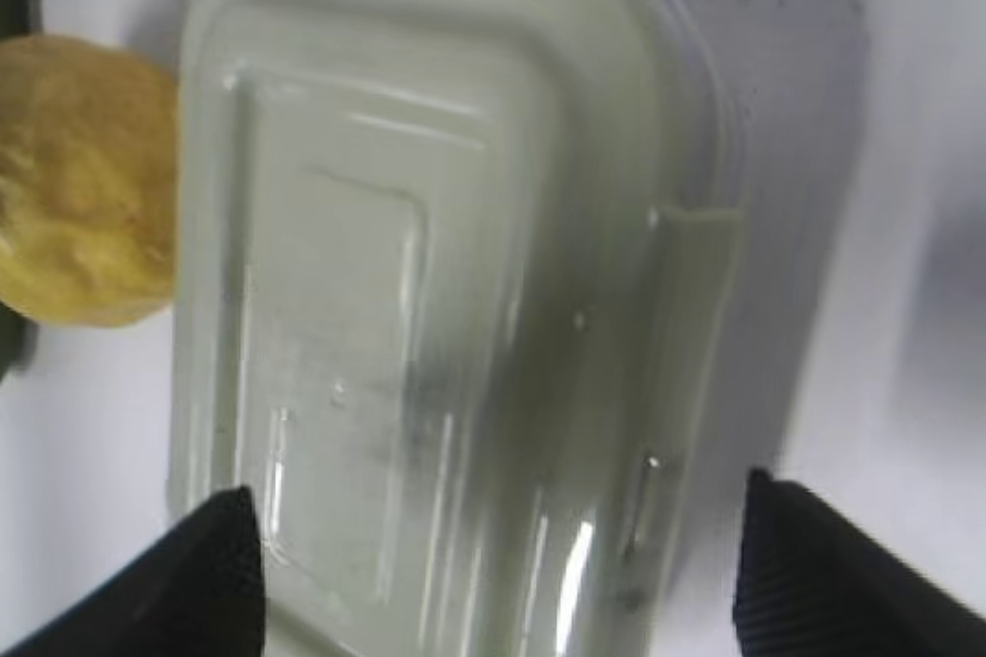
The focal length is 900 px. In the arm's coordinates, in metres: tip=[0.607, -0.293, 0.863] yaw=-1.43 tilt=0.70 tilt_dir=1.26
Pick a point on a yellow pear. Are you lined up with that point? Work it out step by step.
Yellow pear: at (49, 132)
Spot straight below the gripper: (550, 524)
Offset right in the picture ≈ -0.139 m
Offset up in the picture ≈ 0.064 m
Picture right, in the arm's axes = (cos(yaw), sin(yaw)) = (cos(-1.43), sin(-1.43)) = (0.140, -0.990)
Picture up, in the arm's axes = (-sin(yaw), cos(yaw)) = (0.990, 0.140)
Move = offset right · picture right + offset up · picture up = -0.139 · (0.140, -0.990) + 0.064 · (0.990, 0.140) = (0.044, 0.147) m
Target = tip + move = (0.607, -0.293) + (0.044, 0.147) = (0.651, -0.146) m
Length of the move = √(0.044² + 0.147²) = 0.153 m
Lined up (within 0.02 m)? 0.153 ≥ 0.02, so no
